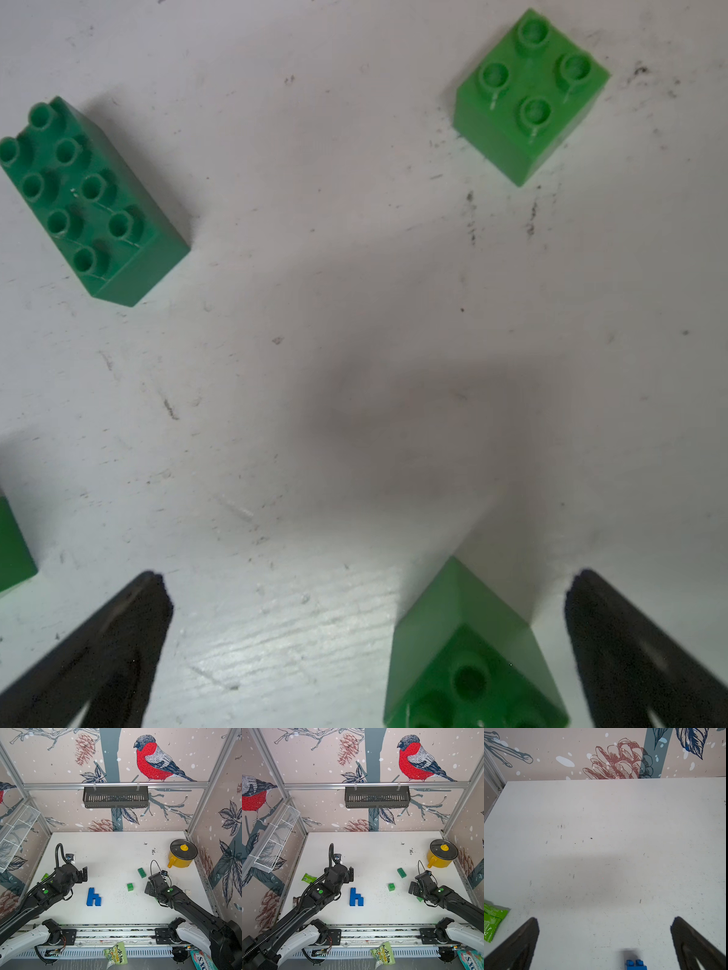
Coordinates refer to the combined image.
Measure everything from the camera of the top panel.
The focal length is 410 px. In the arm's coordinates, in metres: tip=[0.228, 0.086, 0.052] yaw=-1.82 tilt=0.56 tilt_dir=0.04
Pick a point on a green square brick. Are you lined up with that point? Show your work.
Green square brick: pixel (466, 636)
Going straight down, the gripper lands at: (393, 528)
Gap right in the image ≈ 0.021 m
Gap up in the image ≈ -0.011 m
Image right, in the arm's axes = (cos(yaw), sin(yaw)) = (cos(-1.82), sin(-1.82)) = (-0.247, -0.969)
Image up, in the arm's axes = (-sin(yaw), cos(yaw)) = (0.969, -0.247)
Move = gap right * image right + gap up * image up = 0.021 * (-0.247, -0.969) + (-0.011) * (0.969, -0.247) = (-0.016, -0.018) m
New position = tip + move = (0.228, 0.086) + (-0.016, -0.018) = (0.212, 0.068) m
Distance to move = sqrt((-0.016)^2 + (-0.018)^2) = 0.024 m
Lined up (within 0.02 m)? 0.024 >= 0.02, so no
